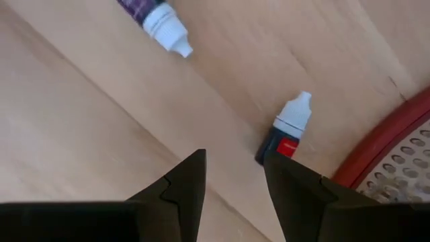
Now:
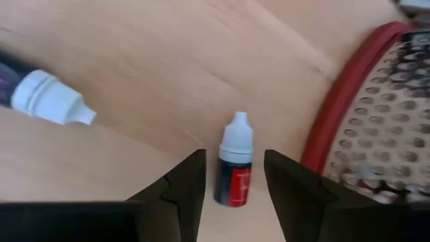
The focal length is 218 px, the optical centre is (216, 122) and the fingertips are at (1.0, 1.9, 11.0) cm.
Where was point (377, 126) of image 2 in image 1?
out of view
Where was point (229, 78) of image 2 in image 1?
[306, 61]
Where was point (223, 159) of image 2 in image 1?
[276, 127]
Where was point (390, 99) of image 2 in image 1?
out of view
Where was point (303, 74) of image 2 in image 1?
[376, 81]
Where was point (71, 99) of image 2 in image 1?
[180, 33]
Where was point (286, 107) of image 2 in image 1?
[349, 107]
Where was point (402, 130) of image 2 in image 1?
out of view
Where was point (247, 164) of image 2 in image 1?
[296, 139]
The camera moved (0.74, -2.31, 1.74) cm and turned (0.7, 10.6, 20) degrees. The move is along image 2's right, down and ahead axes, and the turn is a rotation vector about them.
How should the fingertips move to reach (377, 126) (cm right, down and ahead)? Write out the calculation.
Match in image 1: out of view, so can't triangulate
Depth ≈ 12.3 cm
Right of the camera = (x − centre x) × depth / focal length = (377 − 216) × 12.3 / 218 = 9.1 cm
Down from the camera = (y − centre y) × depth / focal length = (126 − 122) × 12.3 / 218 = 0.2 cm
Offset = (right, down, depth) − fingertips = (9.1, 0.2, 12.3) − (1.0, 1.9, 11.0) = (8.1, -1.7, 1.3) cm
Between the fingers? no
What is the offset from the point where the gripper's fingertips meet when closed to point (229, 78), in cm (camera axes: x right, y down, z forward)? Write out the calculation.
Match in image 1: (306, 61)
Lens distortion: small
With the camera's turn undone = (306, 61) rotated by (-0.7, -10.6, -20) degrees = (238, 48)
Disparity in y = 48 − 78 = -30 px
Pixels from centre = 48 − 122 = -74 px
Depth = (focal length × move down − pixels from centre × move ahead) / disparity = (218 × (-2.31) − (-74) × 1.74) / (-30) = (-503.58 − (-128.76)) / (-30) = -374.82 / (-30) = 12.5 cm
Right of the camera = (x − centre x) × depth / focal length = (229 − 216) × 12.5 / 218 = 0.7 cm
Down from the camera = (y − centre y) × depth / focal length = (78 − 122) × 12.5 / 218 = -2.5 cm
Offset = (right, down, depth) − fingertips = (0.7, -2.5, 12.5) − (1.0, 1.9, 11.0) = (-0.3, -4.4, 1.5) cm
Between the fingers? no
